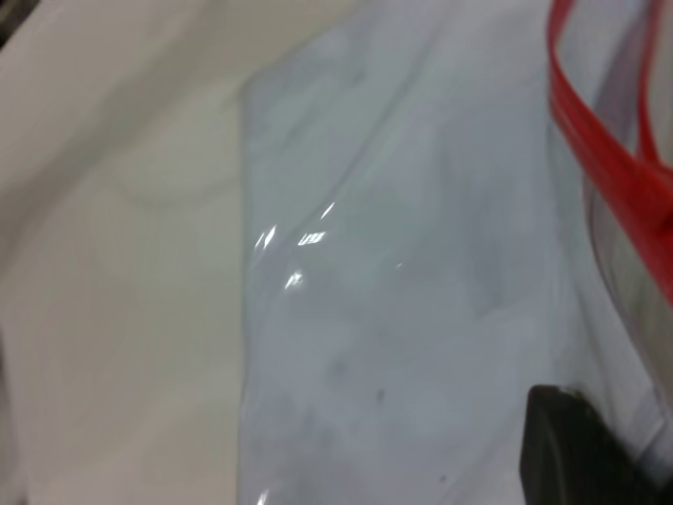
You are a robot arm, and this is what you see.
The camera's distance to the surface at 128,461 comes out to 29.4 cm.
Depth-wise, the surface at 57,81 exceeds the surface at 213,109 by 16.6 cm.
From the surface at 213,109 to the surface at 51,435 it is 19.9 cm.
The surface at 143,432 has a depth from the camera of 29.6 cm.
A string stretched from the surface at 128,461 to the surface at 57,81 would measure 36.7 cm.
